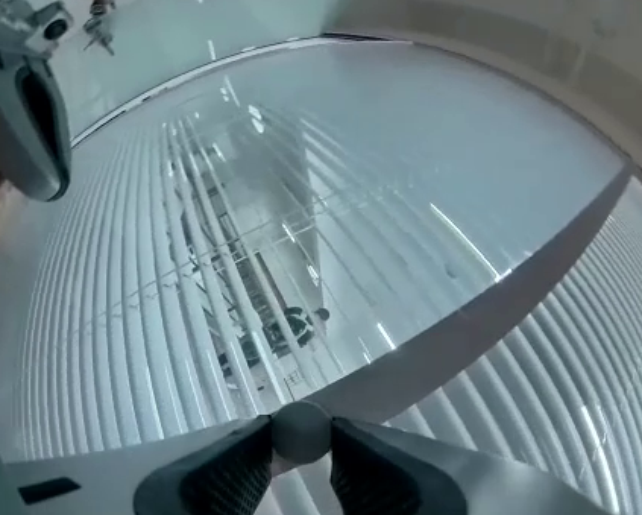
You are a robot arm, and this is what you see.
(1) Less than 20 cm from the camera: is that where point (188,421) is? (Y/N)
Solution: Y
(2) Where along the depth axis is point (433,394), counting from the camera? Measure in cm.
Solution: Looks like 11.9 cm.
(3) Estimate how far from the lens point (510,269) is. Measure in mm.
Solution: It's about 175 mm away.
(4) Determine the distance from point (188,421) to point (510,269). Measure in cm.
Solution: My estimate is 28.7 cm.
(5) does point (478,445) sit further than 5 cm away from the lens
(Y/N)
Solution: Y
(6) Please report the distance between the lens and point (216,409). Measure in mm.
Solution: 126 mm or so.
